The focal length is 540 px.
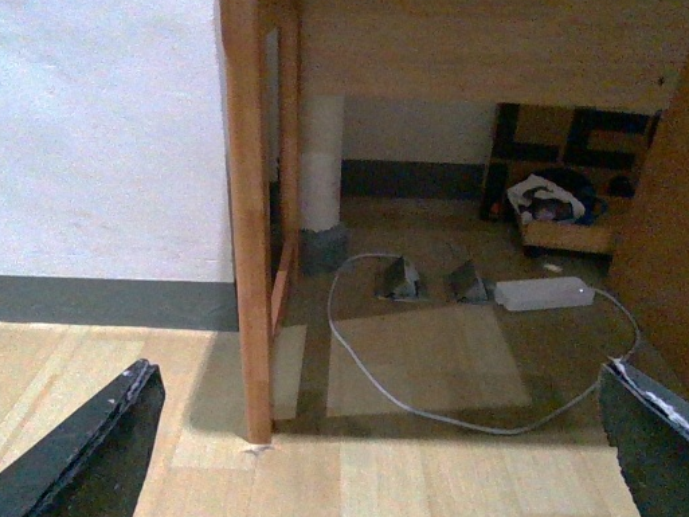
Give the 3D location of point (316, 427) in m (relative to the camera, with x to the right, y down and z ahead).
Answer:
(-0.042, 0.251, 0.790)

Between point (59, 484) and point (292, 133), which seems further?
point (292, 133)

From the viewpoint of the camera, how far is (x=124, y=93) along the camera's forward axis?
0.797 m

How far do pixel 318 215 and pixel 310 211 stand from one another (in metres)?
0.021

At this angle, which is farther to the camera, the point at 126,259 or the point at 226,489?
the point at 126,259

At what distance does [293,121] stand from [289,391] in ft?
1.502

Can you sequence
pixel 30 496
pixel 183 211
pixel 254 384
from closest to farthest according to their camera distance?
pixel 30 496
pixel 254 384
pixel 183 211

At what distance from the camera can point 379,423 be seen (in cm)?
80.1

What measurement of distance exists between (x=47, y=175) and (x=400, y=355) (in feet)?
2.172

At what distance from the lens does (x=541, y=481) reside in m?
0.716

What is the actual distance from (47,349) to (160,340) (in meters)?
0.192

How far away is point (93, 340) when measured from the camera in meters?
0.945

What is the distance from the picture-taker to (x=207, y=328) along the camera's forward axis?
98.5 cm

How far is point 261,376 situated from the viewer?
68.3 centimetres

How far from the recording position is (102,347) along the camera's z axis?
925mm

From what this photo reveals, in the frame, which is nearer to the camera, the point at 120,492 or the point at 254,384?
the point at 120,492

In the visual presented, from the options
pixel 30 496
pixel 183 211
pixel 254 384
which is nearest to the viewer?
pixel 30 496

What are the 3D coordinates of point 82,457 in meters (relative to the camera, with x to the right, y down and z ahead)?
(-0.037, 0.028, 0.073)

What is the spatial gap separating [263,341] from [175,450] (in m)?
0.234

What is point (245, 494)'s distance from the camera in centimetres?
68.4

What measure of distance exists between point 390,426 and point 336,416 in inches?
3.24

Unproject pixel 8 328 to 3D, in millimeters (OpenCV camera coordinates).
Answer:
(-622, 129, 970)

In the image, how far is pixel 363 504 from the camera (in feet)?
2.233
